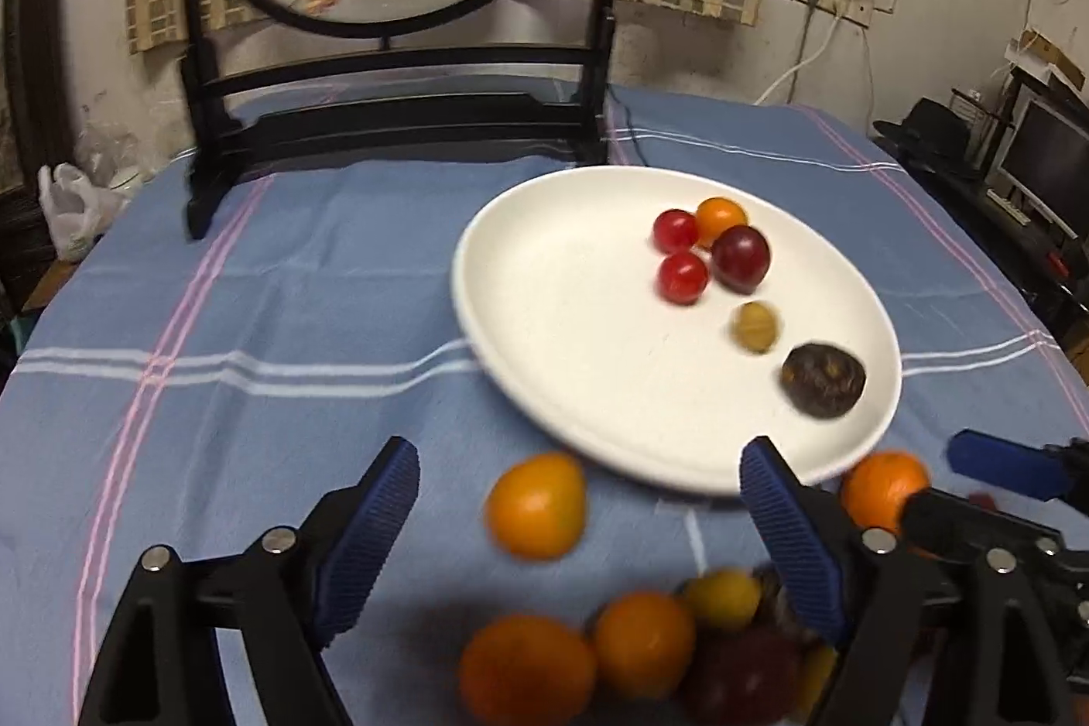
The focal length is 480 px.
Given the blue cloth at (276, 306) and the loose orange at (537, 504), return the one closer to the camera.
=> The loose orange is nearer the lens.
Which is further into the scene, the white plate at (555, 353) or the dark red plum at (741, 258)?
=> The dark red plum is the more distant one.
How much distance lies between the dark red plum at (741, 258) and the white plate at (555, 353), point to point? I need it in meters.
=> That's roughly 0.126 m.
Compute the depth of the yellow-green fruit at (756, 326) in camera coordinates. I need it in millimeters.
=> Looks like 242 mm.
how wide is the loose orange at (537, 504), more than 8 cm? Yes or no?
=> no
